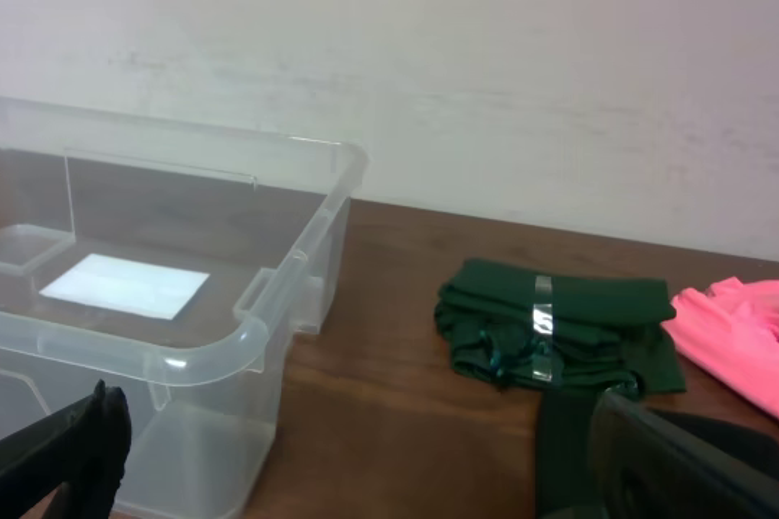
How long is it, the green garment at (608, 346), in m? 0.183 m end to end.
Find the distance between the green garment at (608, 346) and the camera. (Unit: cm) Around 33.6 cm.
